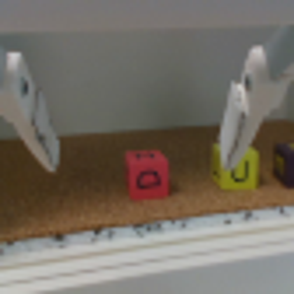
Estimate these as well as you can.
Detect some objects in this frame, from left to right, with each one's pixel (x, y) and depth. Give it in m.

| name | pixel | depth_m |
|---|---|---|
| red letter cube | [148, 169] | 0.316 |
| yellow letter cube | [246, 173] | 0.338 |

